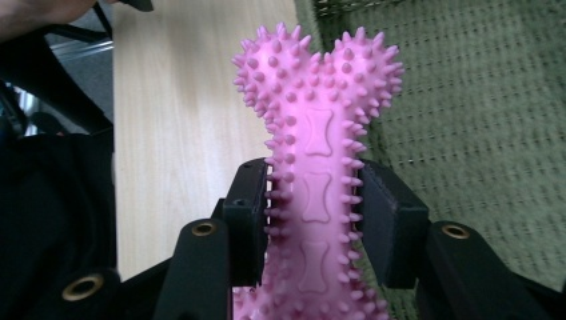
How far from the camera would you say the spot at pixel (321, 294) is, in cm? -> 7.1 cm
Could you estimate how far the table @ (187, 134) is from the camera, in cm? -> 33.2 cm
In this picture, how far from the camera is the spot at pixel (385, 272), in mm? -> 72 mm
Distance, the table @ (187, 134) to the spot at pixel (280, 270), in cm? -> 28.5 cm
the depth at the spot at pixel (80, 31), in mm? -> 1269 mm
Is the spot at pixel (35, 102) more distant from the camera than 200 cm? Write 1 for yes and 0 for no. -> 0
